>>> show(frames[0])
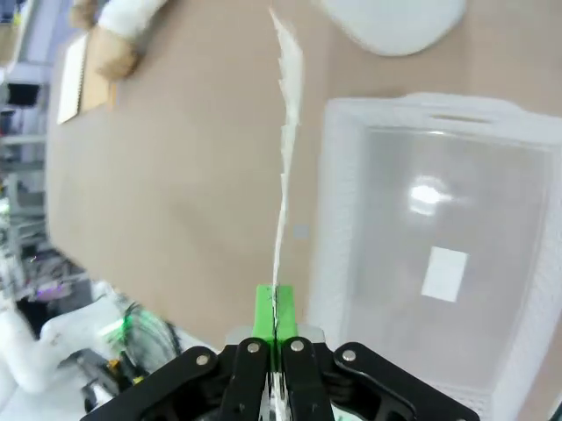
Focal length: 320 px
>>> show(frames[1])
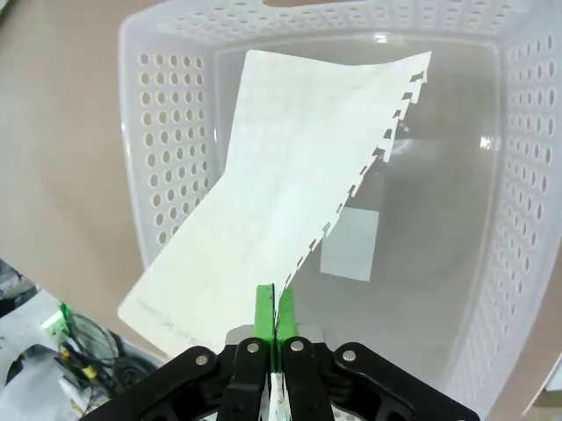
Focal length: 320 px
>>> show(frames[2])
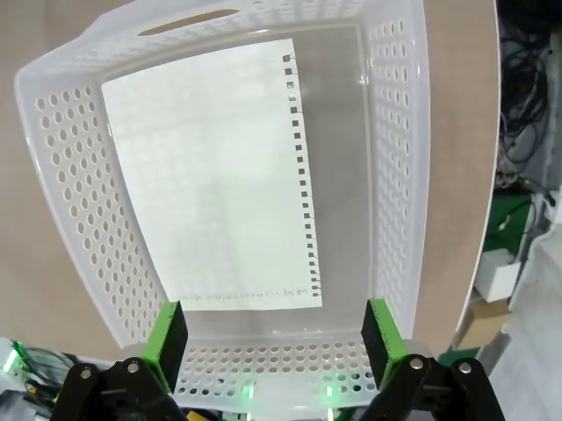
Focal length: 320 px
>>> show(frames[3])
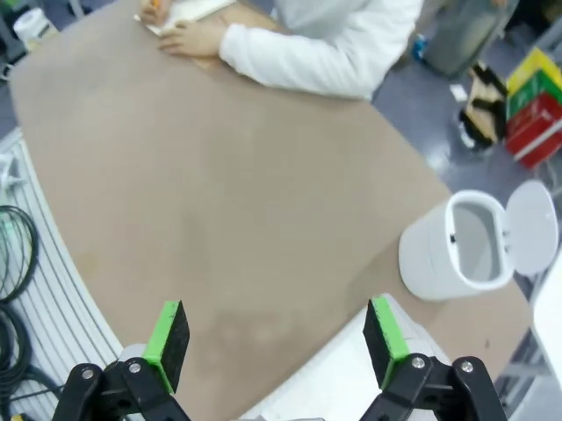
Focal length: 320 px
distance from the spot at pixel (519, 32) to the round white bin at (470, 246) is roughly three hundred eighty-eight centimetres
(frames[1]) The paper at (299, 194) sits nineteen centimetres from the camera.
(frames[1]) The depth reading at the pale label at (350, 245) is twenty centimetres.
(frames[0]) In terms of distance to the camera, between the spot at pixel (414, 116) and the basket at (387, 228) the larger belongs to the basket at (387, 228).
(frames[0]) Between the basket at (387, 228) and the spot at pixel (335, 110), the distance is twelve centimetres.
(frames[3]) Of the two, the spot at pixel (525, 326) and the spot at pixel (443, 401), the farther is the spot at pixel (525, 326).
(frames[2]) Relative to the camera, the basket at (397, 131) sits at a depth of sixteen centimetres.
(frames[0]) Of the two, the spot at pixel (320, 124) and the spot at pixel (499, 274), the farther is the spot at pixel (320, 124).
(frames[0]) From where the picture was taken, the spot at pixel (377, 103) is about twenty-two centimetres away.
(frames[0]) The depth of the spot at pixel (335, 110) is twenty-four centimetres.
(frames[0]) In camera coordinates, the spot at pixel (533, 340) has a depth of twenty-three centimetres.
